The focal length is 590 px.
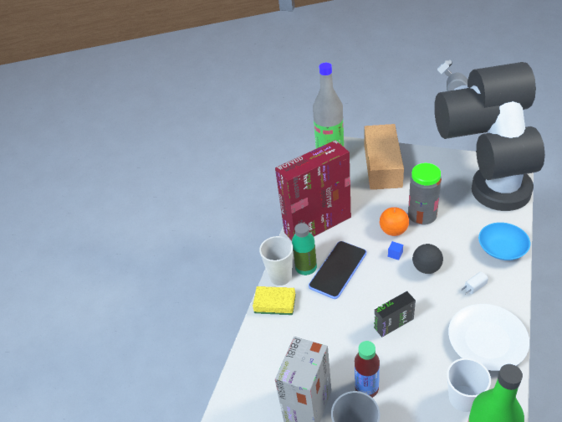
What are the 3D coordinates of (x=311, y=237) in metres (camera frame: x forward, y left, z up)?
(1.275, -0.067, -0.057)

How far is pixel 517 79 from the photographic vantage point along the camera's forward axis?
4.293ft

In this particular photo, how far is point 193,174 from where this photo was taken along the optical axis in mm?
2773

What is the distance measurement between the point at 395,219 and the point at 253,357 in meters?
0.45

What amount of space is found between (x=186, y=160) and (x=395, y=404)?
6.499 ft

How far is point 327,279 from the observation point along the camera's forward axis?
130.8 centimetres

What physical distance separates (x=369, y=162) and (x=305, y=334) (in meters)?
0.49

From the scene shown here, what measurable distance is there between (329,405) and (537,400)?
1.04m

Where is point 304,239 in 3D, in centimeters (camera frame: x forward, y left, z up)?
(126.3, -5.1, -6.2)

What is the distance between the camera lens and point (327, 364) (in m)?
1.04

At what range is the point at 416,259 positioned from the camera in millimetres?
1272

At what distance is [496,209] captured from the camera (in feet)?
4.62

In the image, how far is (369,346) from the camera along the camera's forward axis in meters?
1.03

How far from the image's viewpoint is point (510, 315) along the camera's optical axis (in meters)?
1.18

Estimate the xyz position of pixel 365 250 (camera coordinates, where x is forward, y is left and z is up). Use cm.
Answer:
(135.6, -19.7, -9.2)

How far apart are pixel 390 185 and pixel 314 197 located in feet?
0.88

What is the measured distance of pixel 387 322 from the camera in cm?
117.0

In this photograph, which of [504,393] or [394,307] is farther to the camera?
[394,307]

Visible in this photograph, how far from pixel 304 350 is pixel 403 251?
17.47 inches
